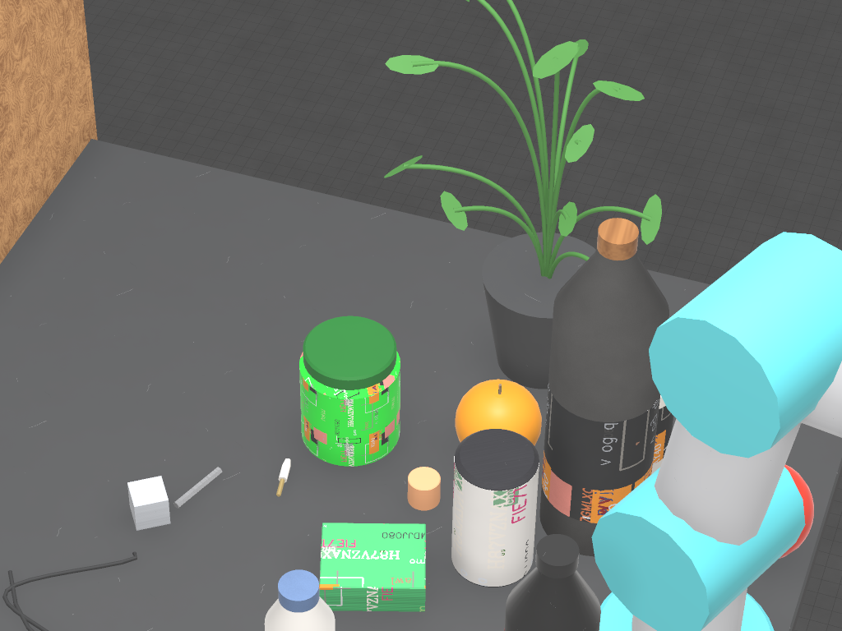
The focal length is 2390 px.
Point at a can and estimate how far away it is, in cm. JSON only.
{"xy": [494, 507], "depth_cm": 184.6}
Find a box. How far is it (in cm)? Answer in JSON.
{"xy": [373, 567], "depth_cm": 189.1}
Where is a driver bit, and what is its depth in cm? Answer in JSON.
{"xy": [197, 487], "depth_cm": 198.4}
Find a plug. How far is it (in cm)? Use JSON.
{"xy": [284, 476], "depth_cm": 199.3}
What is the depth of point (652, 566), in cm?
171.6
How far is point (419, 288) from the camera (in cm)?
217.7
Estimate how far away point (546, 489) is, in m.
1.929
